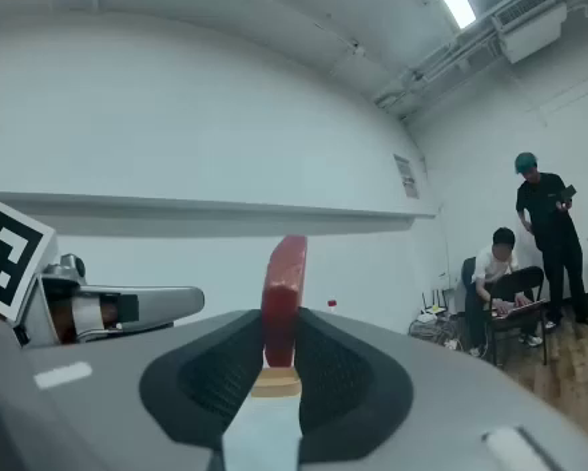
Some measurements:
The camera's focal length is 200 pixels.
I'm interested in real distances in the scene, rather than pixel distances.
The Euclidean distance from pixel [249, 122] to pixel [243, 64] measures 2.1 ft.
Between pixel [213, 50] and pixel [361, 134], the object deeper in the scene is pixel [361, 134].
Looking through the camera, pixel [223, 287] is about 3.5 ft away.
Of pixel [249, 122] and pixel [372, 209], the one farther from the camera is pixel [372, 209].
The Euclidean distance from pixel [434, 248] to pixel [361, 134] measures 5.8 ft.
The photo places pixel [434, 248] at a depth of 7.9 ft.
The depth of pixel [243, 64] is 4.2 ft.
